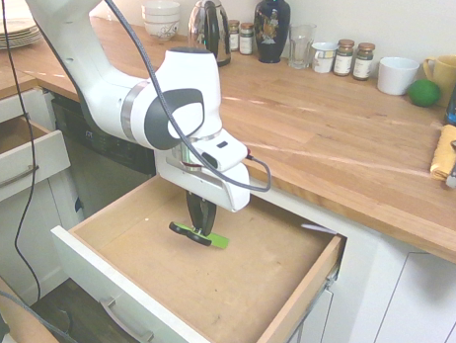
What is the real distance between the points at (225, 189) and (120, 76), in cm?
23.9
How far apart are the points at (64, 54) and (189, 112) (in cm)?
17.9
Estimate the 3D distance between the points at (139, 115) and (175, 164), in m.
0.205
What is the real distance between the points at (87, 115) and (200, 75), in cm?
18.2
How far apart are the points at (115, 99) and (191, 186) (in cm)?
22.1
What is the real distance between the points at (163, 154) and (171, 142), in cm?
18.4
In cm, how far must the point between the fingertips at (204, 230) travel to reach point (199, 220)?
2.6
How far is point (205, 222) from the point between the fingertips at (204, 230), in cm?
3.9
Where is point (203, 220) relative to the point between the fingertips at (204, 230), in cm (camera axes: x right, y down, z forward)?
-0.2, -2.4, -3.0
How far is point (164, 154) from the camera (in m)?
0.707
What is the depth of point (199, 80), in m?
0.560
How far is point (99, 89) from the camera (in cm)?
56.0
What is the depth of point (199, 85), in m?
0.562
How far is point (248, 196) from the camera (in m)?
0.632
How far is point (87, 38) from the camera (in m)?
0.516
